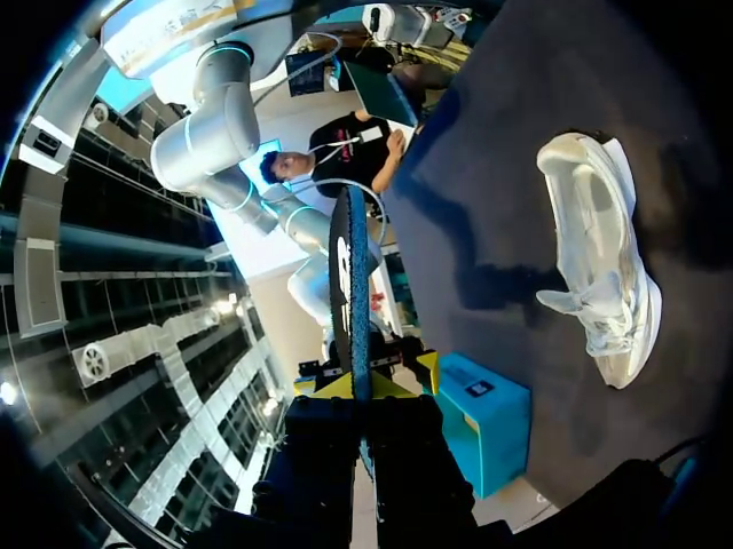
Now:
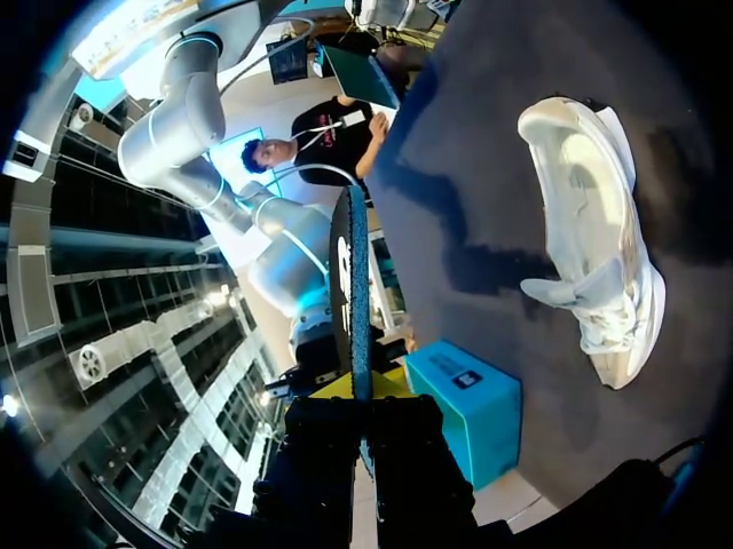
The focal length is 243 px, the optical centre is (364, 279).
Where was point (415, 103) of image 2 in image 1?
[435, 126]
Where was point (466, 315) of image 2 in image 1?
[479, 328]
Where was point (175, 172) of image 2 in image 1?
[209, 177]
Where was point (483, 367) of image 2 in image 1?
[495, 377]
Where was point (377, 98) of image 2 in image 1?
[395, 116]
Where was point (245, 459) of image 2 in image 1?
[245, 467]
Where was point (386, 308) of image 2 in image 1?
[397, 322]
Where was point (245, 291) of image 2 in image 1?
[256, 300]
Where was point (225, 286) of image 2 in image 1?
[232, 295]
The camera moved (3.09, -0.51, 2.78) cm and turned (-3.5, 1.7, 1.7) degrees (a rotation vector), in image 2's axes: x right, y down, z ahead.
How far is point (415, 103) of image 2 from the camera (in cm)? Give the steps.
Match in image 1: (435, 126)
Lens distortion: too large to triangulate
Depth ≈ 41.3 cm
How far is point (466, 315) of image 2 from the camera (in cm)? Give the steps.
Match in image 1: (479, 328)
Lens distortion: too large to triangulate
Depth ≈ 53.8 cm
